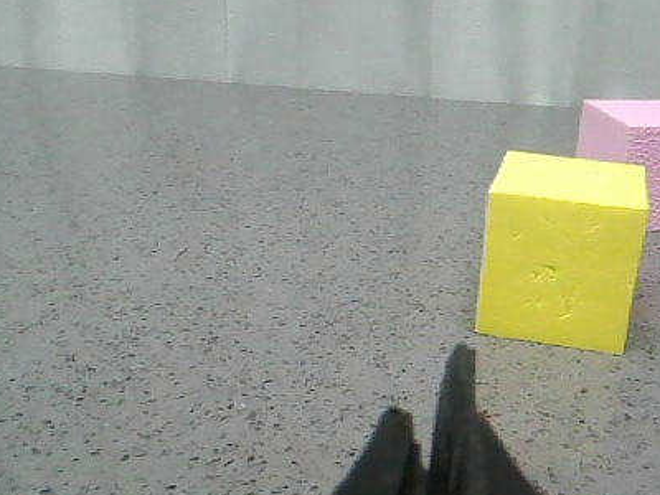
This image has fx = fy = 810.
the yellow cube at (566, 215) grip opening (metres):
0.058
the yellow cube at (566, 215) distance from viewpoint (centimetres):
30.6
